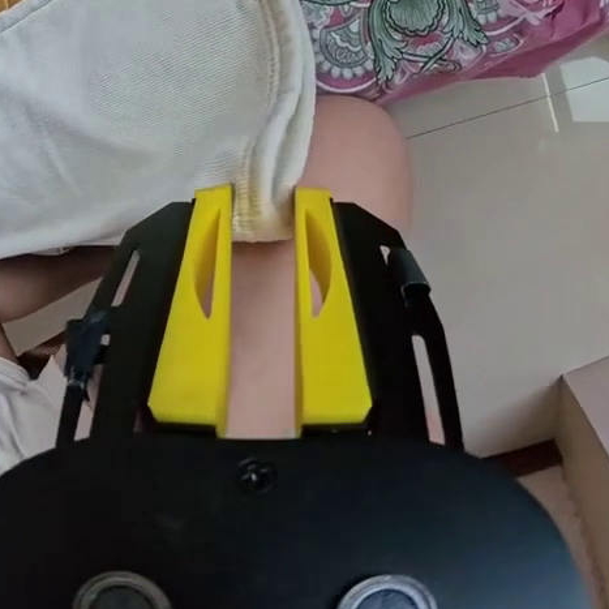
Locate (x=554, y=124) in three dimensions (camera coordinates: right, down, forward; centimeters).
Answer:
(52.4, -31.5, 59.3)

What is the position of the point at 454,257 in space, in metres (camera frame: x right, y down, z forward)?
(0.322, -0.086, 0.758)

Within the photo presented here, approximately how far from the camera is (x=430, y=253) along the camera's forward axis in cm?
76.4

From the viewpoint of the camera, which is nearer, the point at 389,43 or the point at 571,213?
the point at 389,43

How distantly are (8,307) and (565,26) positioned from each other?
85.7cm

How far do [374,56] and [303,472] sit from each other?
0.760 ft

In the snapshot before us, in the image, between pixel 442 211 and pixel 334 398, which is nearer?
pixel 334 398

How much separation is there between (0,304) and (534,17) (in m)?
0.822

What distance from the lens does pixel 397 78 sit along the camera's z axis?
0.691 ft

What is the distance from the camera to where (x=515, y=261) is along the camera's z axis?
737mm

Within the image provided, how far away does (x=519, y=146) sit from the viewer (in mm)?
628

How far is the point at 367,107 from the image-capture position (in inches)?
8.70

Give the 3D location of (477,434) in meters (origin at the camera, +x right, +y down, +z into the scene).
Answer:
(0.476, 0.381, 0.969)

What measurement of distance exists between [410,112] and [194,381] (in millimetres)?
720

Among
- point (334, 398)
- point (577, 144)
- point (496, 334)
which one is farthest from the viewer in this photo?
point (496, 334)

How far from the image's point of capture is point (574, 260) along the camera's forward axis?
0.710 m

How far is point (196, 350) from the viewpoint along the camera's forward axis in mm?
73

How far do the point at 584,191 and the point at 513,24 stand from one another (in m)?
0.656

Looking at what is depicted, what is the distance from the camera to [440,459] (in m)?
0.058

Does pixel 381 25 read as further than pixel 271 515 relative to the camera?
Yes

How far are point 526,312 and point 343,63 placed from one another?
0.783m

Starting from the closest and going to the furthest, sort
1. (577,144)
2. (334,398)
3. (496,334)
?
(334,398), (577,144), (496,334)

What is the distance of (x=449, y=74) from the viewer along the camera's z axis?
226 mm
